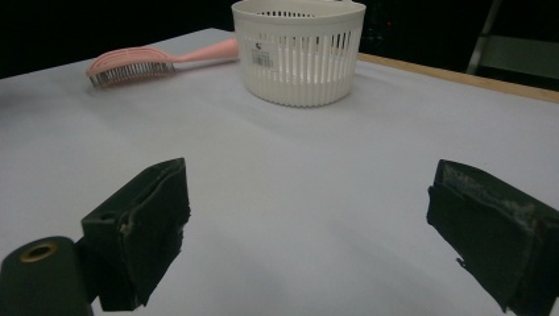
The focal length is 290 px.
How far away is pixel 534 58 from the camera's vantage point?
1.34 m

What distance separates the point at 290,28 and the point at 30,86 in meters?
0.41

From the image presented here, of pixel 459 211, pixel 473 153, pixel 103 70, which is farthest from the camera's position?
pixel 103 70

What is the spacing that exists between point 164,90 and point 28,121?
6.27 inches

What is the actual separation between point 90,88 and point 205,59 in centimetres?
17.3

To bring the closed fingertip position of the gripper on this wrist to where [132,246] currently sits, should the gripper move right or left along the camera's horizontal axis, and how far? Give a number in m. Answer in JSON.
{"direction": "left", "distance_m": 0.042}

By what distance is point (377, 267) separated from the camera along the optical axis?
0.17 meters

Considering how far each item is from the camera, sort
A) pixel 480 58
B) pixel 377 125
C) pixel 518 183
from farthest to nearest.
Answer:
pixel 480 58, pixel 377 125, pixel 518 183

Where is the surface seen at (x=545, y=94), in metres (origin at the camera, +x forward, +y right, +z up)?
(0.386, 0.361, 0.086)

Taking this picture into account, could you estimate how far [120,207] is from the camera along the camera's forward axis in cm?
6.4

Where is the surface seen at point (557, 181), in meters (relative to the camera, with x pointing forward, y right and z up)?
(0.230, 0.224, -0.019)

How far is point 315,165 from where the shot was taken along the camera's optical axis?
0.843ft

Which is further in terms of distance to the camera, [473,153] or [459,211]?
[473,153]

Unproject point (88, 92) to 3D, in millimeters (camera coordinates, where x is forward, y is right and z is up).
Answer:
(402, -269, 92)

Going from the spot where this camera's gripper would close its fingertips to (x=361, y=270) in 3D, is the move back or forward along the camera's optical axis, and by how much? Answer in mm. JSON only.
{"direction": "forward", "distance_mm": 61}

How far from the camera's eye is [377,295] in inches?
6.34

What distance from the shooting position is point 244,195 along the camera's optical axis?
9.02 inches

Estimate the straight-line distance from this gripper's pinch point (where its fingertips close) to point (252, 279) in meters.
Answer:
0.09

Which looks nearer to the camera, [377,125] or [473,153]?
[473,153]

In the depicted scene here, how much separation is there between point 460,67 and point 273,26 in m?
1.66

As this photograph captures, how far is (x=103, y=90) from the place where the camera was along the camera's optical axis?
1.333 feet

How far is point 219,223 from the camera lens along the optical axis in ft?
0.68

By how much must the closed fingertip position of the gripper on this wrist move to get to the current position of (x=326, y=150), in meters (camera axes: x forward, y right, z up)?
(0.161, 0.036, 0.013)

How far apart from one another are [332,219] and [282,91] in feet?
0.58

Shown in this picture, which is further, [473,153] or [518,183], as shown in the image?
[473,153]

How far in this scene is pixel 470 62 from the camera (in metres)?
1.49

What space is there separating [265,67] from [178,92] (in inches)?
5.44
